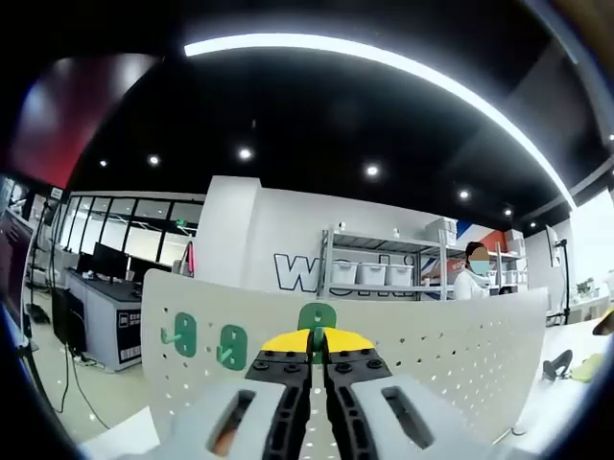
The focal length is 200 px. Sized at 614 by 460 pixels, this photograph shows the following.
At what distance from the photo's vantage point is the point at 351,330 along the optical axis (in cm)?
16.2

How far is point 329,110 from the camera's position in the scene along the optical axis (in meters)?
2.01

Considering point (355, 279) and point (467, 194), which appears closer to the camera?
point (355, 279)

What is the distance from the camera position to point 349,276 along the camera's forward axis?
6.818 ft

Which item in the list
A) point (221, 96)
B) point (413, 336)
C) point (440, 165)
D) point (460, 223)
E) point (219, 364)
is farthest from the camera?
point (460, 223)

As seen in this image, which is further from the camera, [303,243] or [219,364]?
[303,243]

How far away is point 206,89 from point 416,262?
3.66 metres

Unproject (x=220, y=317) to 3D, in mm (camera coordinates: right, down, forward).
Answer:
(-82, 74, 155)

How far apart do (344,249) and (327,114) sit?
5.731 feet

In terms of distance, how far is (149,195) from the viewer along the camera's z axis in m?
3.08

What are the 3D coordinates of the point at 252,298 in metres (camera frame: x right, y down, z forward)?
(-0.051, 0.055, 0.164)

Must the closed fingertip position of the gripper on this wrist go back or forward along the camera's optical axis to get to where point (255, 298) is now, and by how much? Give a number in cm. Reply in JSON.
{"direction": "forward", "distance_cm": 4.0}

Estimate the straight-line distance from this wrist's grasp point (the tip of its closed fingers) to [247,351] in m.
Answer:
0.08

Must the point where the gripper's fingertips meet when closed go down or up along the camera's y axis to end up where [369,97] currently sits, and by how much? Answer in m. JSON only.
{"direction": "up", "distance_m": 1.531}

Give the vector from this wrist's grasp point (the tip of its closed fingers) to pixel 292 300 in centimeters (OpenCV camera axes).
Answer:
(-1.5, 0.6, 4.2)

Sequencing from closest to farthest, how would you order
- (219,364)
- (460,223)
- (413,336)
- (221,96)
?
(219,364) → (413,336) → (221,96) → (460,223)

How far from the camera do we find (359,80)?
5.276 feet

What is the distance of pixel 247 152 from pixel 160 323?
2409 mm

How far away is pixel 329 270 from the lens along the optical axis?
1963mm

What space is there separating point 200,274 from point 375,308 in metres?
2.49

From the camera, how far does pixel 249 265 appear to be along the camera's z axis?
252.6 centimetres

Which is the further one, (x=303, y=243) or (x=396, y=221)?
(x=396, y=221)

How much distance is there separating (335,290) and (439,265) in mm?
1614

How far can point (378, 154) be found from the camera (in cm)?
247.2

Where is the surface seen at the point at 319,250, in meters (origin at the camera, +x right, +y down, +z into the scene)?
(0.100, 0.216, 2.691)

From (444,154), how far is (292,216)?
234.5 centimetres

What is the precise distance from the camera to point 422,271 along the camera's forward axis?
8.771 feet
